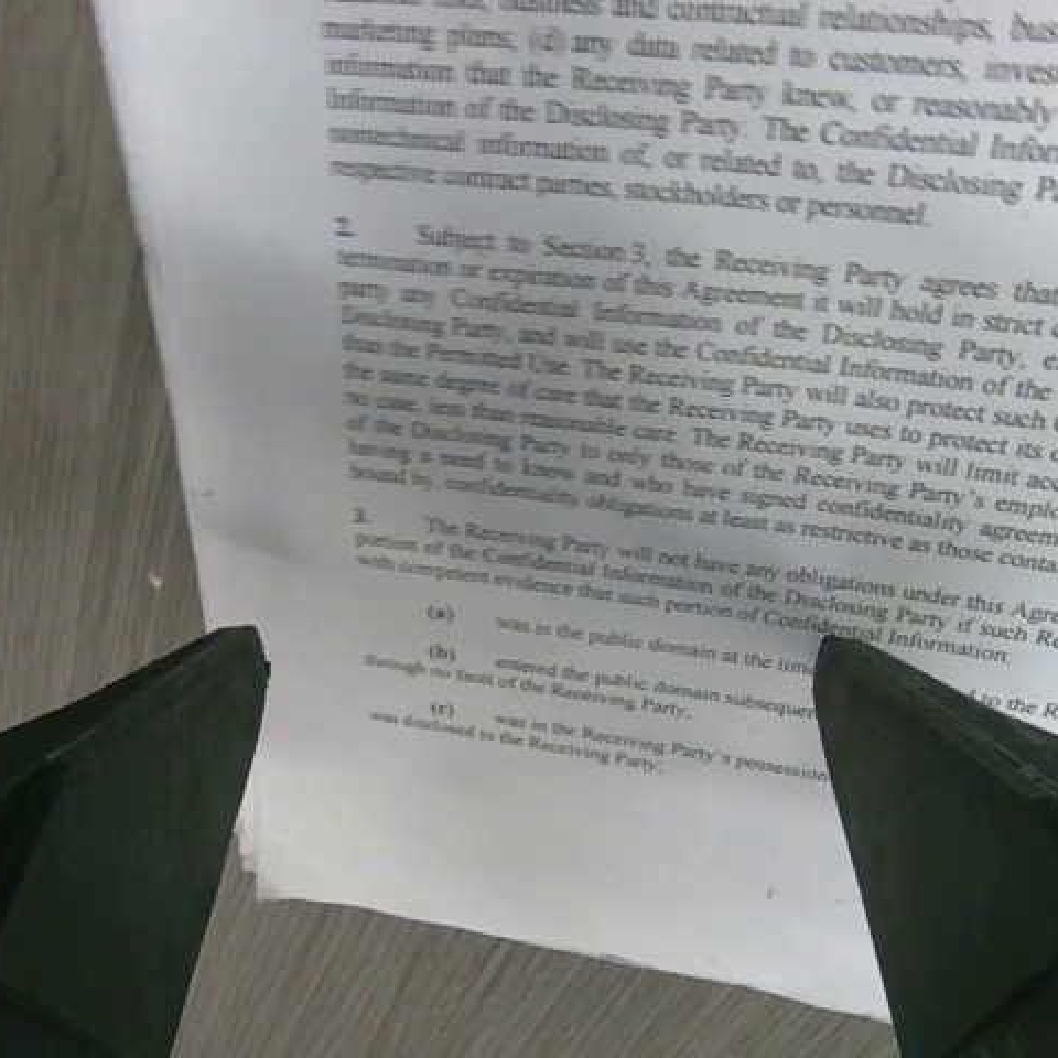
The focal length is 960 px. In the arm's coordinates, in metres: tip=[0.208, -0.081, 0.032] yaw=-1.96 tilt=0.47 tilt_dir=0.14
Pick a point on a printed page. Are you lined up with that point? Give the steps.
Printed page: pixel (737, 329)
Going straight down, the gripper lands at: (561, 587)
Error right in the picture ~ 0.026 m
Error up in the picture ~ 0.047 m
Picture right, in the arm's axes = (cos(yaw), sin(yaw)) = (cos(-1.96), sin(-1.96)) = (-0.379, -0.925)
Picture up, in the arm's axes = (-sin(yaw), cos(yaw)) = (0.925, -0.379)
Move = error right * picture right + error up * picture up = 0.026 * (-0.379, -0.925) + 0.047 * (0.925, -0.379) = (0.034, -0.042) m
New position = tip + move = (0.208, -0.081) + (0.034, -0.042) = (0.242, -0.123) m
Length of the move = sqrt(0.034**2 + (-0.042)**2) = 0.054 m
Lined up (within 0.02 m)? 0.054 >= 0.02, so no
